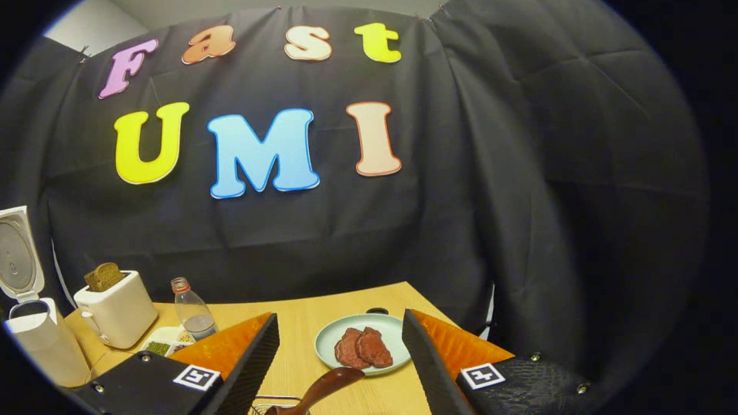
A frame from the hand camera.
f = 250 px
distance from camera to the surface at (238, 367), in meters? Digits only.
0.070

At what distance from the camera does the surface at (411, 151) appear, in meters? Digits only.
0.862

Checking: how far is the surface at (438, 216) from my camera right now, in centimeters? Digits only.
83.6

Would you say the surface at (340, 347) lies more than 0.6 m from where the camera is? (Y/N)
N

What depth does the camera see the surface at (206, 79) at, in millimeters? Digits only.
656

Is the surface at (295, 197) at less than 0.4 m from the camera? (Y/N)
N

